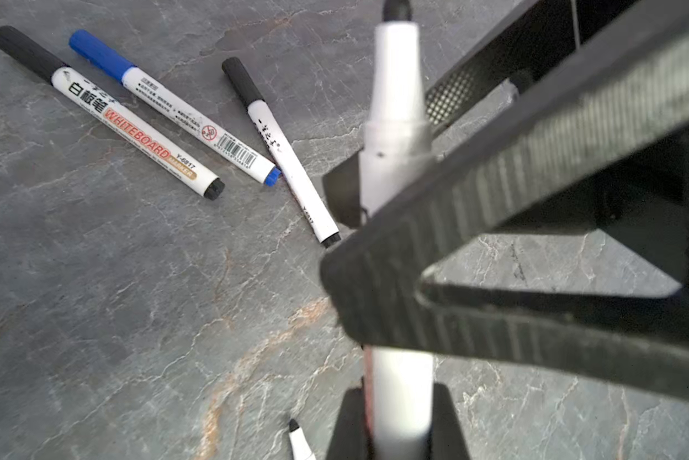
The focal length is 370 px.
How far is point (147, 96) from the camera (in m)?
0.224
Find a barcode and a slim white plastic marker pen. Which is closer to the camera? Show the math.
Barcode: at (232, 147), depth ~ 23.3 cm
Slim white plastic marker pen: at (14, 43), depth ~ 20.2 cm
Comparison: 20.2 < 23.3
Closer to the camera: slim white plastic marker pen
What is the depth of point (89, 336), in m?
0.185
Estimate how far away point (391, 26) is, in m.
0.063
